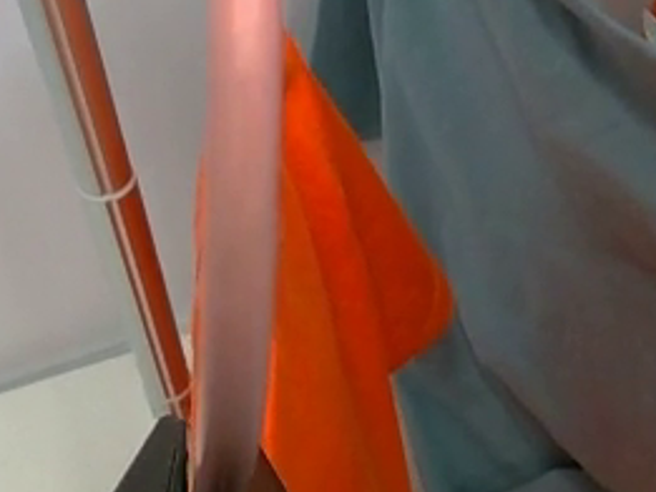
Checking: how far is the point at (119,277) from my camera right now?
In this image, the depth of the point at (119,277) is roughly 37.6 centimeters.
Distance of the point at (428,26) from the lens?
The camera sees the point at (428,26) at a depth of 41.9 centimeters.
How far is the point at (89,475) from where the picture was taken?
The point at (89,475) lies at roughly 70.7 centimeters from the camera.
